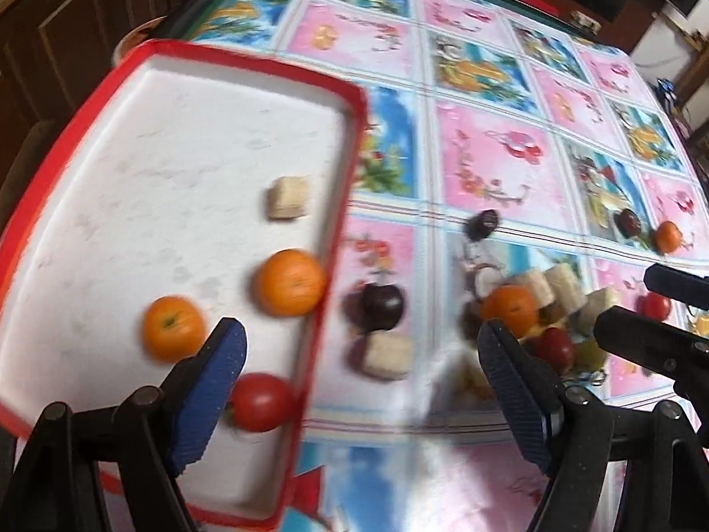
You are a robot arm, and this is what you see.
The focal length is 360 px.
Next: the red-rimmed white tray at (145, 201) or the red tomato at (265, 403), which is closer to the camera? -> the red tomato
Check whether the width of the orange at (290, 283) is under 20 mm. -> no
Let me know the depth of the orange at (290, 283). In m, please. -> 0.172 m
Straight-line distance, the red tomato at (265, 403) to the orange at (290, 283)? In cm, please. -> 6.0 cm
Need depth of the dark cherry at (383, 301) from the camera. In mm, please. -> 188 mm
